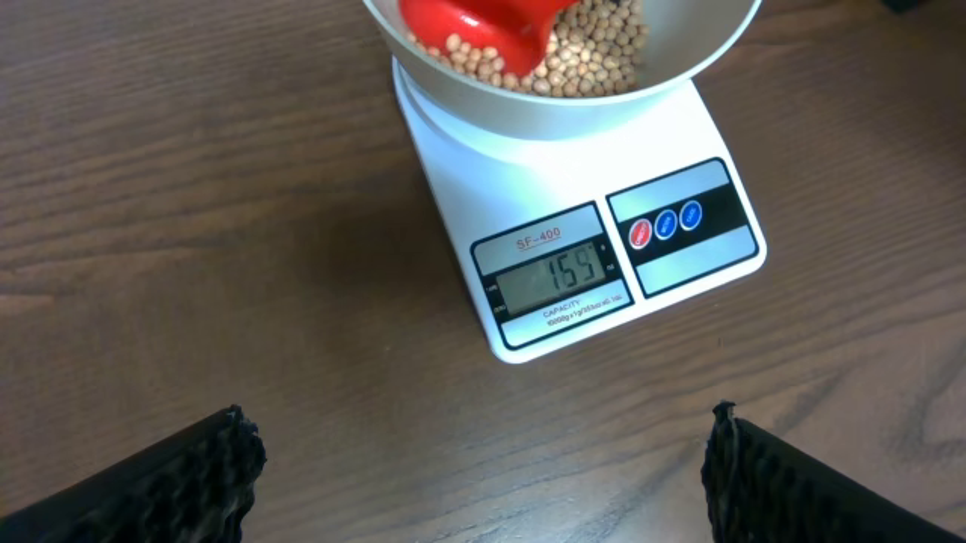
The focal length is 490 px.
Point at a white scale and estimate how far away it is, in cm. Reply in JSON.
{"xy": [601, 223], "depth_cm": 24.4}
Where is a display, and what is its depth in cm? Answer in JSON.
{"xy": [568, 270], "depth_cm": 24.0}
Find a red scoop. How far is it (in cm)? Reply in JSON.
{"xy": [507, 24], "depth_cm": 22.7}
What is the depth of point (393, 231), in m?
0.26
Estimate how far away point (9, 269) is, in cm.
24.4
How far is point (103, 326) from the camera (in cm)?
24.0
